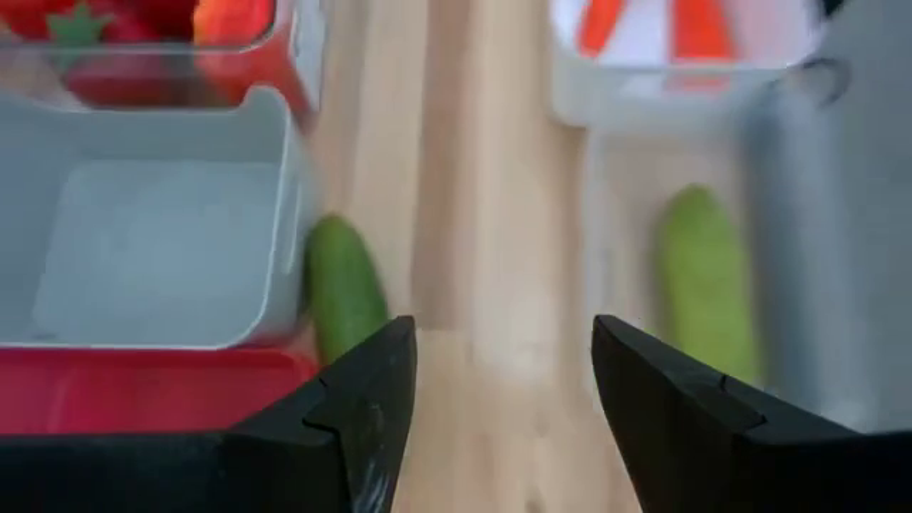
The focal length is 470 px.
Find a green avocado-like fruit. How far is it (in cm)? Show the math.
Pixel: (344, 291)
Opposite edges: (306, 296), (377, 275)
Span in the image = √((377 - 306)² + (296 - 275)²) = 74 px
Real span ≈ 4.3 cm
Depth = focal length · real span / span in the image = 470 · 4.3 / 74 = 27.3 cm
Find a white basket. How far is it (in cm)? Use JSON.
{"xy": [616, 91], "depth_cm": 26.7}
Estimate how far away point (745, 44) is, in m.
0.302
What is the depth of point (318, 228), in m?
0.276
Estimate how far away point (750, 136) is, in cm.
30.3
